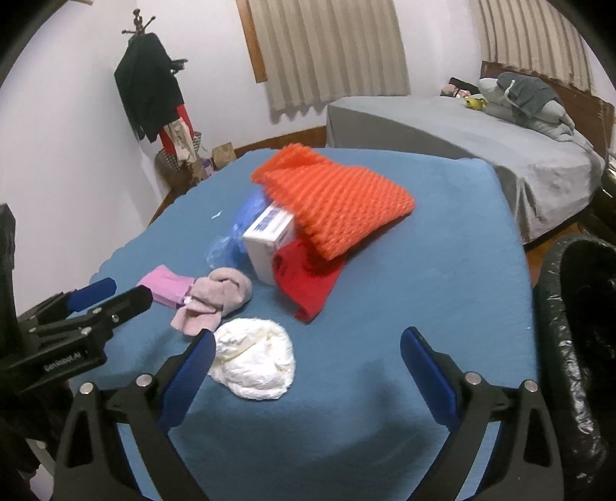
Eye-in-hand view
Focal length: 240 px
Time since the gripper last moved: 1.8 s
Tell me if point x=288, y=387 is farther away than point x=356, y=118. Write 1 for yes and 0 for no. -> 0
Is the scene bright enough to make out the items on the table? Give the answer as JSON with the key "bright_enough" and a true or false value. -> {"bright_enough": true}
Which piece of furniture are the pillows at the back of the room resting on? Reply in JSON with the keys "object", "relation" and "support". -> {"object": "pillows", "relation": "on", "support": "bed"}
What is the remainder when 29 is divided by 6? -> The remainder is 5
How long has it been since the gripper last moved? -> It has been 1.8 s since the gripper last moved.
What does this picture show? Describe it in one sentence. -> A robot gripper is held over a blue-covered table with crumpled cloths, a small box and a bright orange textured item on it, in a bedroom with a bed and curtains behind.
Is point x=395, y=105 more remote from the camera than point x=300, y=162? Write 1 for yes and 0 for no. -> 1
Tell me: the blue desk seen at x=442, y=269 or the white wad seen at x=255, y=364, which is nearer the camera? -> the white wad
